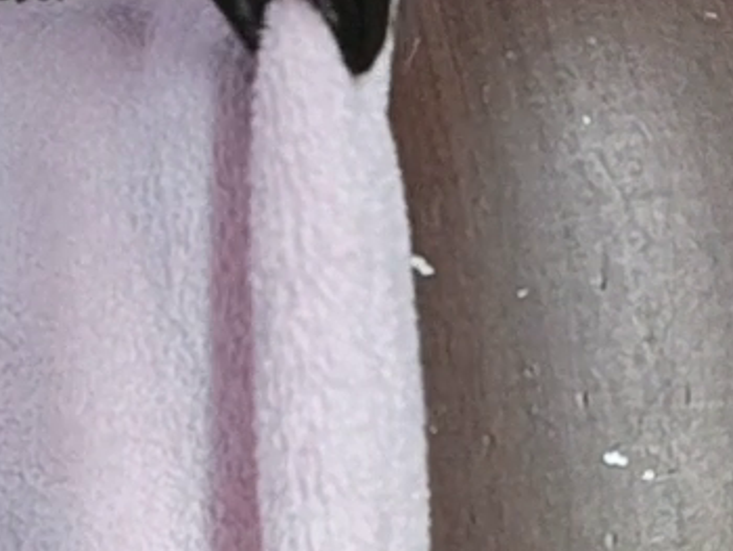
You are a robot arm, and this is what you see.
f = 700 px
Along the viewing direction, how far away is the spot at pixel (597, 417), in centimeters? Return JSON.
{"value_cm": 12.2}

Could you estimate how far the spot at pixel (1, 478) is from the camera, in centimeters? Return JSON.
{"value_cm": 11.3}

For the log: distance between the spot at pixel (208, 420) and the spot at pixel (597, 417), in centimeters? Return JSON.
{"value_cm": 7.0}

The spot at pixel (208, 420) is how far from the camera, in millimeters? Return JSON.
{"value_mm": 116}

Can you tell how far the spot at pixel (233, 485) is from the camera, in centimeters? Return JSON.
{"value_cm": 11.2}

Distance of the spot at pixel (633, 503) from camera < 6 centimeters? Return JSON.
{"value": false}

